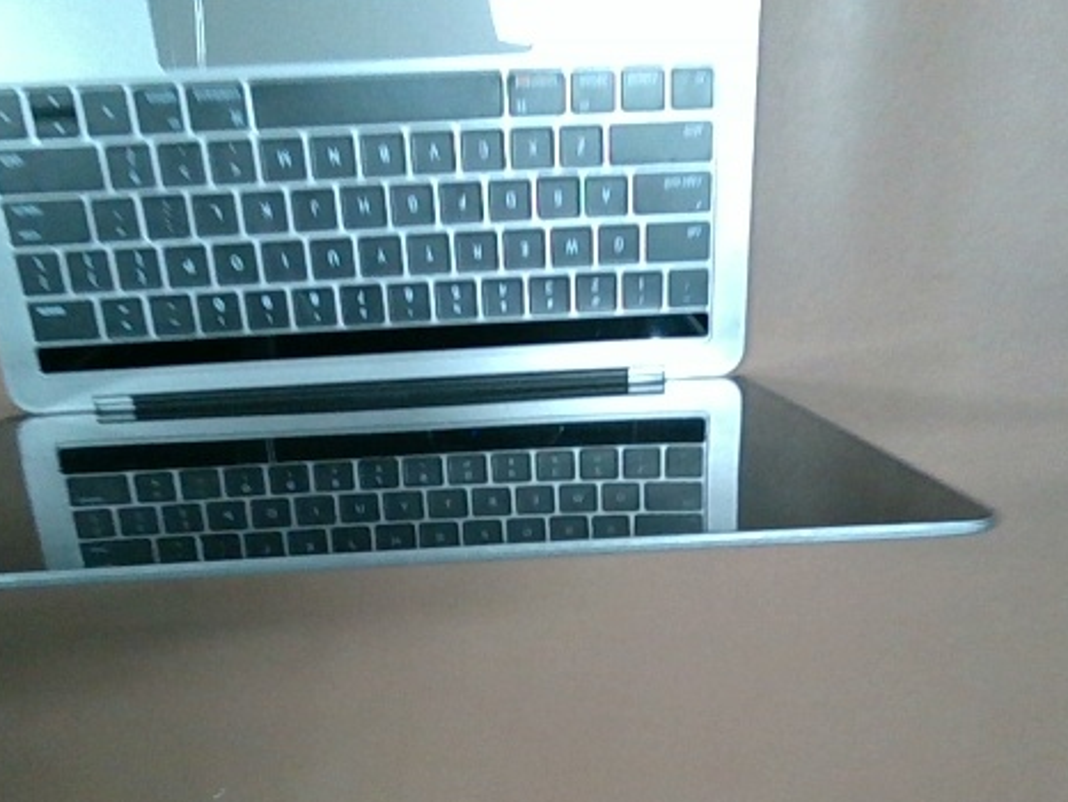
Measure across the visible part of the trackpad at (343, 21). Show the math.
Physical span ≈ 12.3 cm
Edge pixels: (152, 21), (500, 21)
Span in the image = 500 - 152 = 348 px
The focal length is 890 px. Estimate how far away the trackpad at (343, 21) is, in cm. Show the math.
Depth = focal length * physical span / span in the image = 890 * 12.3 / 348 = 31.5 cm
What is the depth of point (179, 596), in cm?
40.3
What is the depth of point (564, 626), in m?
0.421
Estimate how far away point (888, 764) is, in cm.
46.4
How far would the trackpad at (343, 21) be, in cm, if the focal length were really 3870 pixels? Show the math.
Depth = focal length * physical span / span in the image = 3870 * 12.3 / 348 = 136.8 cm
